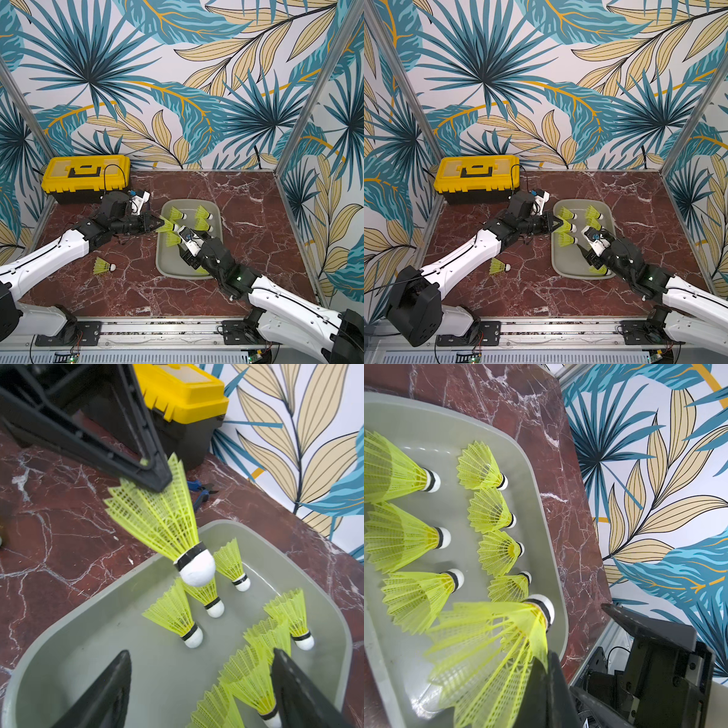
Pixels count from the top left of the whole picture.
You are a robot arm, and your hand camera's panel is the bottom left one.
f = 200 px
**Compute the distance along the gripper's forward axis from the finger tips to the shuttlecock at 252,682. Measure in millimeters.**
73 millimeters

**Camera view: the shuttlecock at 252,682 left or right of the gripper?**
right

